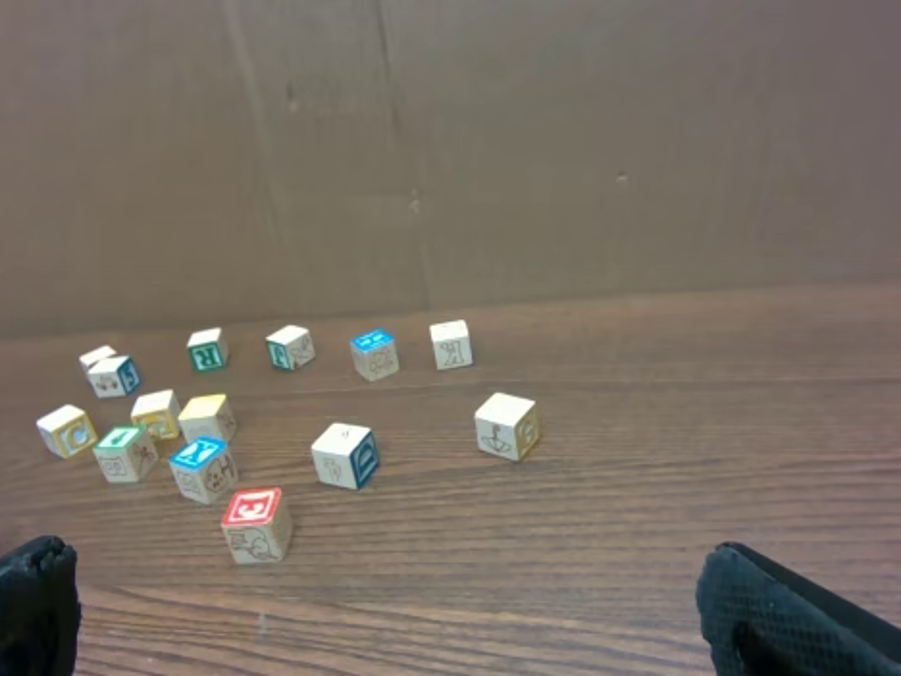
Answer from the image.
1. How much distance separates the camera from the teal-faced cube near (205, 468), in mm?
Around 411 millimeters.
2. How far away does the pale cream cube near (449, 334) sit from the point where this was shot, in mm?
Around 517 millimeters.
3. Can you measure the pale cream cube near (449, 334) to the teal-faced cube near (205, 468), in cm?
Around 21.9 centimeters.
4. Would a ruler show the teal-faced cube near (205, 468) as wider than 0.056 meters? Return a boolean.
False
